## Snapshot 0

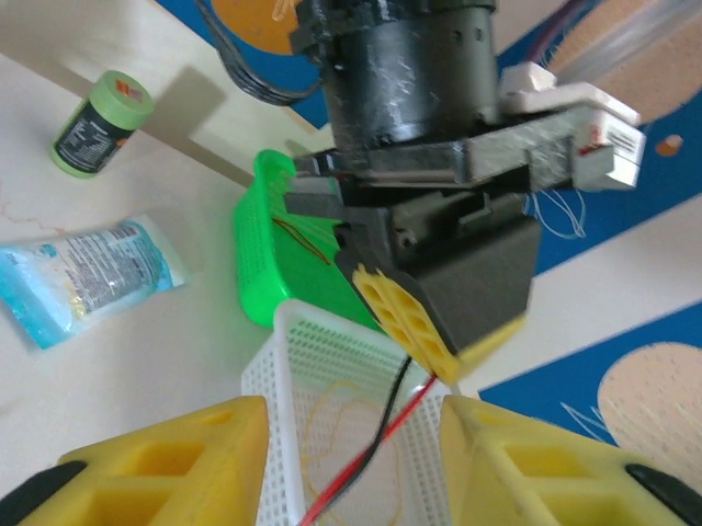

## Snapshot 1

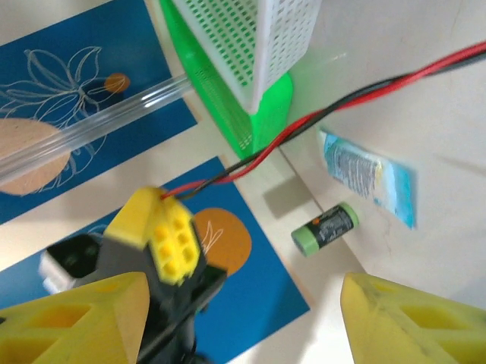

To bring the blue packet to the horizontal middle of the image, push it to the left.
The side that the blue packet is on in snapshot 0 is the left.
